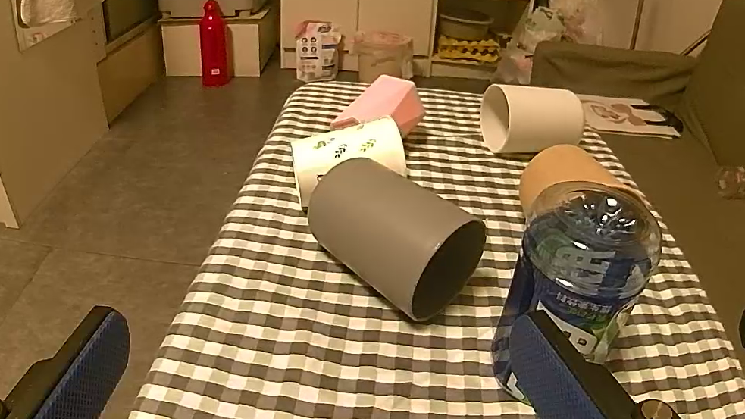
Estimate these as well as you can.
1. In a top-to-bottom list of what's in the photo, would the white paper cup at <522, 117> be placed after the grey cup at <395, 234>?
No
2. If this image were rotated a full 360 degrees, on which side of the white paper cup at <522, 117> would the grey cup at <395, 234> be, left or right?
Left
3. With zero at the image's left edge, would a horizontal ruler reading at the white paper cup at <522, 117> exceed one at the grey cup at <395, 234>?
Yes
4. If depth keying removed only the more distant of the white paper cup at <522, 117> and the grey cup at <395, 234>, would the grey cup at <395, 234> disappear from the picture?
No
